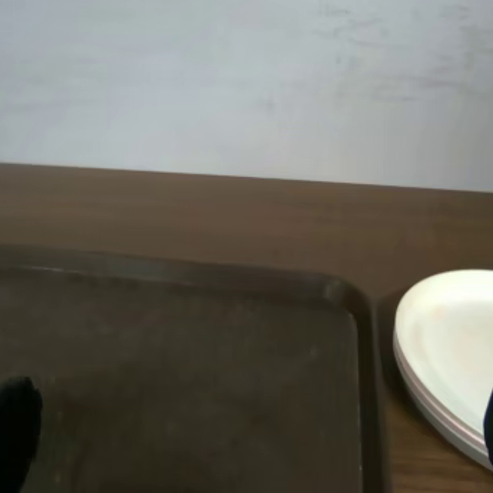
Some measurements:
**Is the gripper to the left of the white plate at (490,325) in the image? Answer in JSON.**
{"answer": true}

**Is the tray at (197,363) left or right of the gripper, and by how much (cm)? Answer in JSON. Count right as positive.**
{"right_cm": -4.6}

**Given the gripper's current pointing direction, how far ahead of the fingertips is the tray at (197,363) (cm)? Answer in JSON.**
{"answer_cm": 19.5}

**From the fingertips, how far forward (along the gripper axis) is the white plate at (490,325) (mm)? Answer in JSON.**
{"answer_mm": 228}

